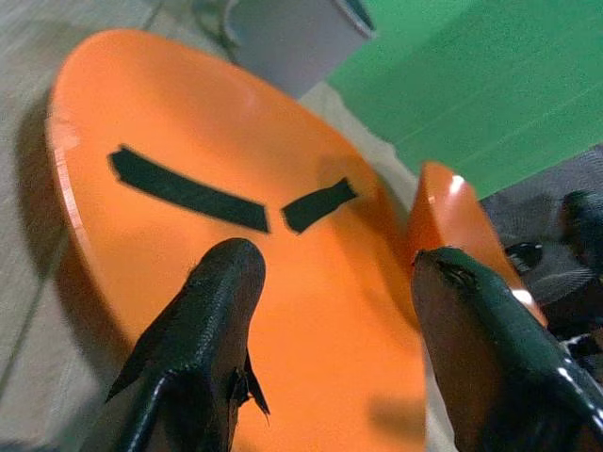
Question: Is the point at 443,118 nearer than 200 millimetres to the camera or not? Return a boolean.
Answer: false

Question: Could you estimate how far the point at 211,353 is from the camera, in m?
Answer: 0.062 metres

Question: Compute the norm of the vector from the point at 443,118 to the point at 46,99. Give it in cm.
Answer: 39.5 centimetres

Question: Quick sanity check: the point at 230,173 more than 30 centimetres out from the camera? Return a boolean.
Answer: false

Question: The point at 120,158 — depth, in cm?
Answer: 13.7 centimetres

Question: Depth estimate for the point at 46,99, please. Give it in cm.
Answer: 13.1 centimetres

